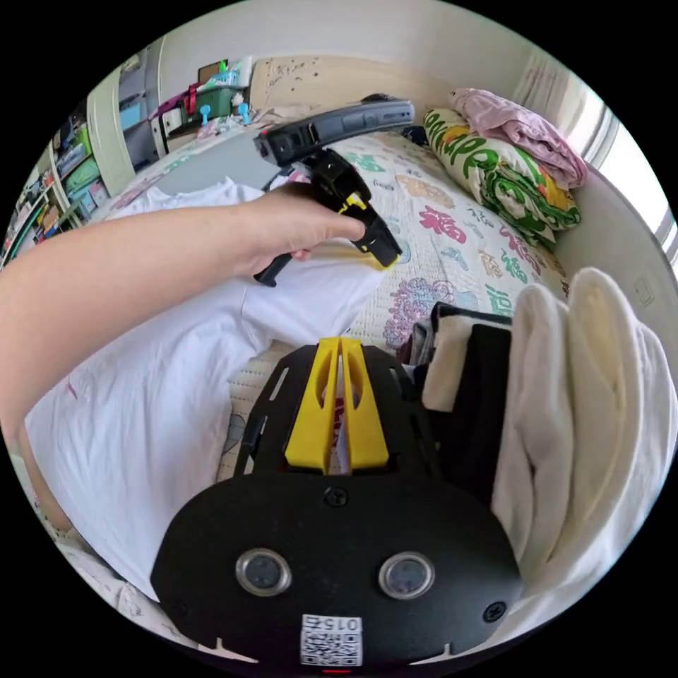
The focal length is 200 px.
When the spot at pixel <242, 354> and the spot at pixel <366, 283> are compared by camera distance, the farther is the spot at pixel <366, 283>.
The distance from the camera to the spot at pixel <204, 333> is 32.5 cm.
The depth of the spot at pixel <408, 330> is 41.1 cm.
